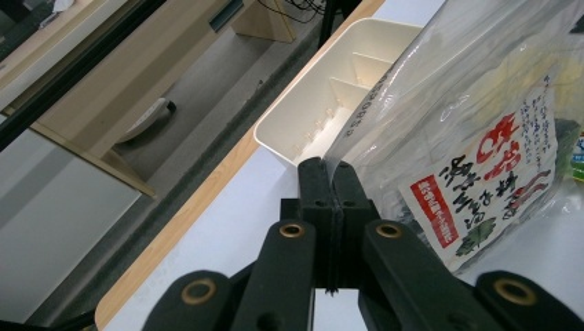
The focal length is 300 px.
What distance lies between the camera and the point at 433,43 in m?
0.118

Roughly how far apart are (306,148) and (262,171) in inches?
3.01

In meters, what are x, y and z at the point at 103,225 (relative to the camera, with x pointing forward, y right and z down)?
(1.375, -0.873, 0.277)

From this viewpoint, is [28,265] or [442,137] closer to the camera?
[442,137]

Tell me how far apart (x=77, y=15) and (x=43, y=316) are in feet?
4.189

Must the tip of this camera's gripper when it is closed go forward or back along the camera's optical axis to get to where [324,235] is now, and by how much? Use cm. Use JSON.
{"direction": "back", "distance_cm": 3.2}

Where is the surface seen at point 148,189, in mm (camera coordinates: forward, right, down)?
(1471, -713, 118)

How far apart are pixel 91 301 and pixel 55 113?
32.05 inches

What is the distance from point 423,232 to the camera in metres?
0.180

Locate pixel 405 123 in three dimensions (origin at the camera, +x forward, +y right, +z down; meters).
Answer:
(0.130, 0.049, -0.018)

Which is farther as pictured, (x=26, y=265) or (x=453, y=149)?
(x=26, y=265)

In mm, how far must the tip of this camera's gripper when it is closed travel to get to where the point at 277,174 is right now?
330

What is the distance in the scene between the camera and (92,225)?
134.0 centimetres

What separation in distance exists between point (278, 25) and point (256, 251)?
5.152 ft

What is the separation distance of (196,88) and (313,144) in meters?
1.635

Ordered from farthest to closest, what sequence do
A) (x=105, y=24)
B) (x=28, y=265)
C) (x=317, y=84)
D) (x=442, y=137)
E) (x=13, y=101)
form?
(x=28, y=265), (x=105, y=24), (x=13, y=101), (x=317, y=84), (x=442, y=137)

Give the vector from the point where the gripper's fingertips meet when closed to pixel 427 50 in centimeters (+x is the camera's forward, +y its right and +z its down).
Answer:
(0.5, 4.4, -5.3)

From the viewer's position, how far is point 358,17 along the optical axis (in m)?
0.600

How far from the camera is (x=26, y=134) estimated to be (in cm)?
105.2

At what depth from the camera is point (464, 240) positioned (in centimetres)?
20.0

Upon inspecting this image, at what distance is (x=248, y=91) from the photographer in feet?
5.381

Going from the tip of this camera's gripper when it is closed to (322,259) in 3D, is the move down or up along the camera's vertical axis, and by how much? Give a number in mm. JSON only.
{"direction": "down", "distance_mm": 19}

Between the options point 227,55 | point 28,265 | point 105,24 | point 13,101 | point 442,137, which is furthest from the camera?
point 227,55

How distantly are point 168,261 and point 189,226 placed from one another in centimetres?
6.3

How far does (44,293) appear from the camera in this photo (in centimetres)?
130.1

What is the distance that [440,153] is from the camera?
0.518 feet

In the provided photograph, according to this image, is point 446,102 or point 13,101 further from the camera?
point 13,101
